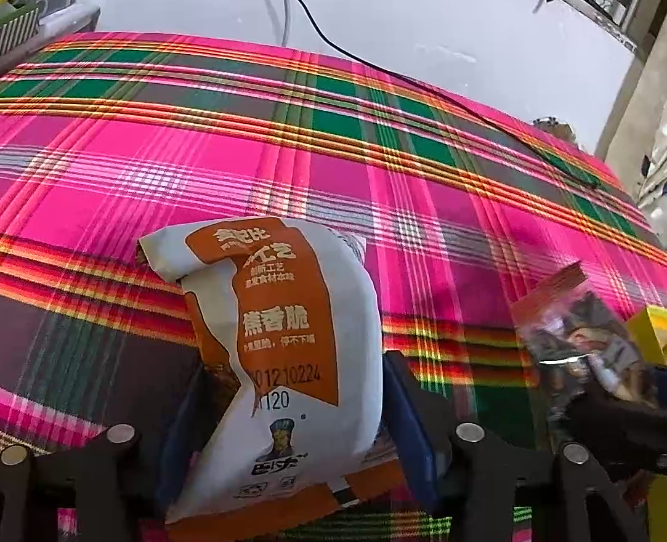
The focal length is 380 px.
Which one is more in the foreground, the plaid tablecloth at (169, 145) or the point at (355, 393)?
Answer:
The point at (355, 393).
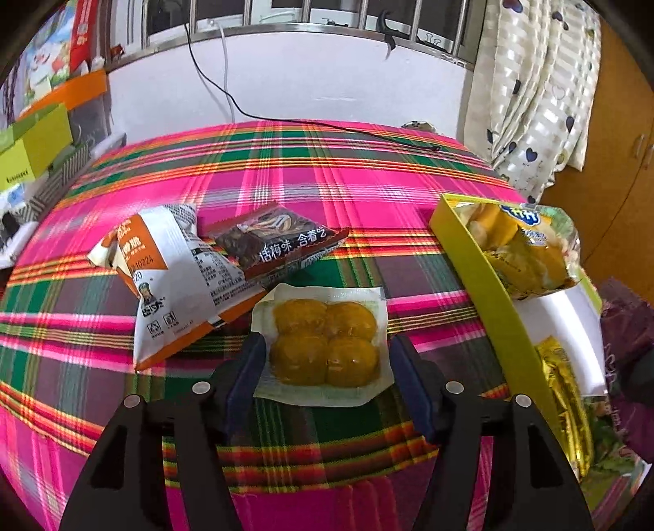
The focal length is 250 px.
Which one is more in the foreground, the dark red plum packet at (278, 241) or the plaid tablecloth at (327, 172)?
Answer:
The dark red plum packet.
